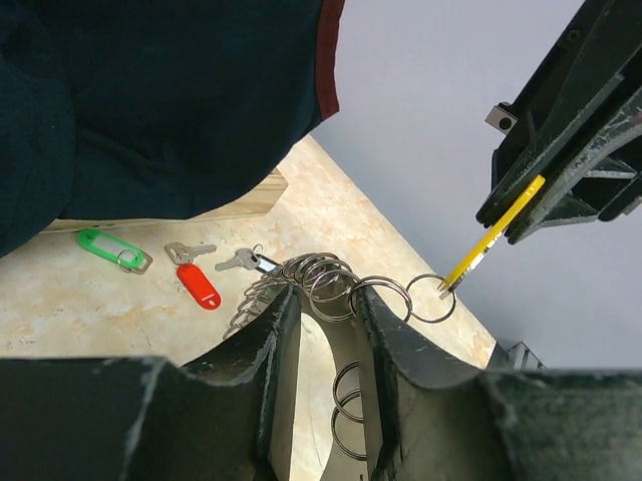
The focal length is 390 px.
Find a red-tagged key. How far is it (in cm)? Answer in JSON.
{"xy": [193, 278], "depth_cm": 33.3}
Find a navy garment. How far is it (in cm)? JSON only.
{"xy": [147, 107], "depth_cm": 26.3}
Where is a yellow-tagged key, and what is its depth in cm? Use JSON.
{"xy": [451, 281], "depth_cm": 13.1}
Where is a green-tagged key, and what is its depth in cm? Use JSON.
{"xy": [98, 243], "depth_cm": 29.9}
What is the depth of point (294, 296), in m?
0.129
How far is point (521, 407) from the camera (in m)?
0.031
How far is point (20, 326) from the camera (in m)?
0.231
